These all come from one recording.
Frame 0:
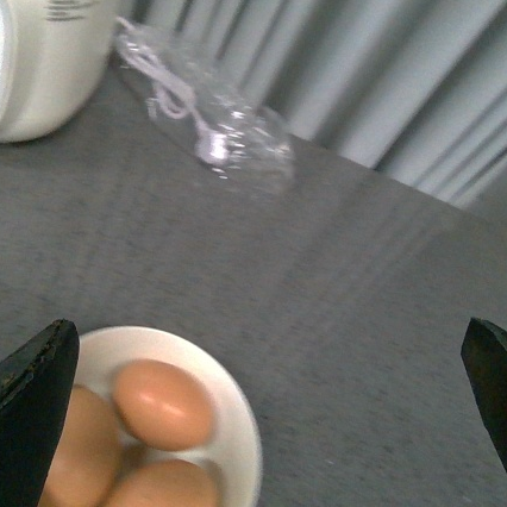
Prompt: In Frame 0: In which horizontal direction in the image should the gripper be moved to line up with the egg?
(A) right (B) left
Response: (B)

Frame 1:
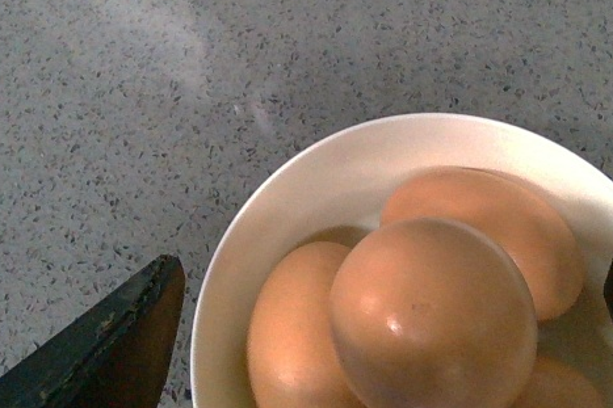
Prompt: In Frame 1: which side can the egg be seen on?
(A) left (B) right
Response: (B)

